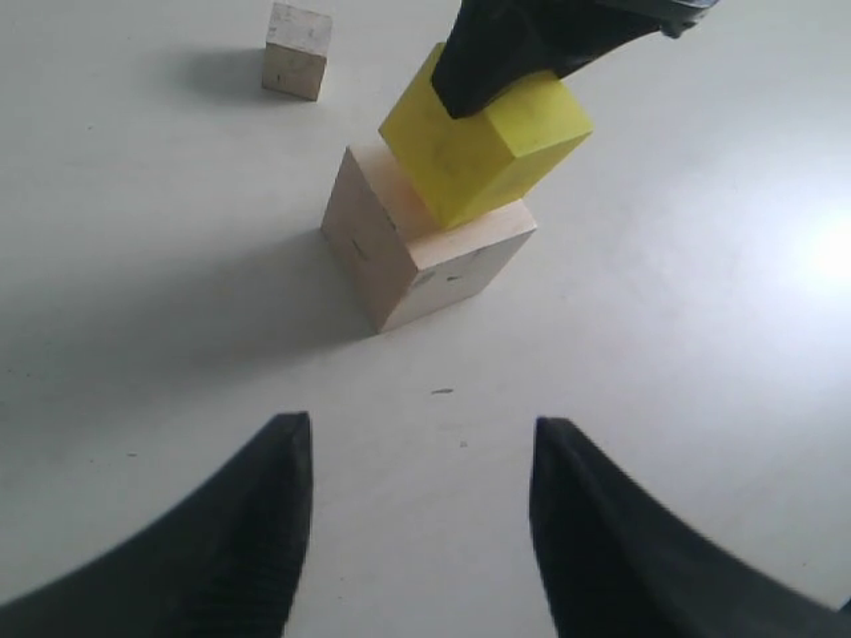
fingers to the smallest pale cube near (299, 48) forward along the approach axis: 0.34 metres
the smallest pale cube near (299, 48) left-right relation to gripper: left
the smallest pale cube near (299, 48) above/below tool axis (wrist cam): up by 0.07 metres
